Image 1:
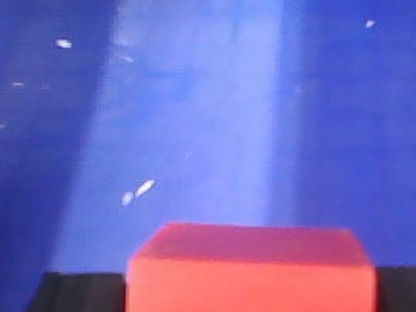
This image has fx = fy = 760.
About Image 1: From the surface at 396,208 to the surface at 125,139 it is 6.9 inches.
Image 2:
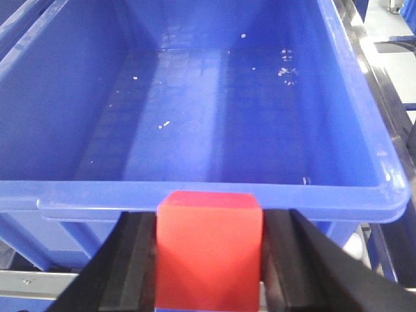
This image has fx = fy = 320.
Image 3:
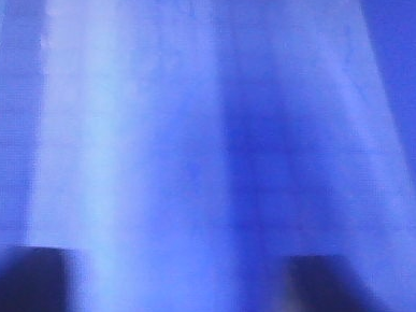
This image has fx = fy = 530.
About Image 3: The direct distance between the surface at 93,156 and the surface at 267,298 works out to 5.9 inches.
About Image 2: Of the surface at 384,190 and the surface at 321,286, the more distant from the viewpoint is the surface at 384,190.
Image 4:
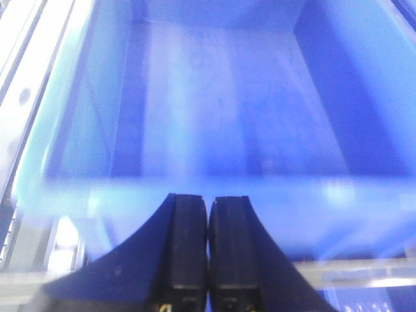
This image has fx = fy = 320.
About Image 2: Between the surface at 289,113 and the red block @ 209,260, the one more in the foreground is the red block @ 209,260.
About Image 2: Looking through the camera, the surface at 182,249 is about 3.9 inches away.
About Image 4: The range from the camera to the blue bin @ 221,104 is 19.1 inches.
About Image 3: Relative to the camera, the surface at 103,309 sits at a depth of 12.5 inches.
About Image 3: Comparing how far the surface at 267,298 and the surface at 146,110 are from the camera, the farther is the surface at 146,110.
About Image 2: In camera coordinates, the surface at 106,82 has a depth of 21.5 inches.
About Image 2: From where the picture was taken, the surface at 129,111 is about 20.8 inches away.
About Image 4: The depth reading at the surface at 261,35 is 23.9 inches.
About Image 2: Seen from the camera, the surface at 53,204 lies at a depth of 8.6 inches.
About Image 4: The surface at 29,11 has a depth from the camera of 22.5 inches.
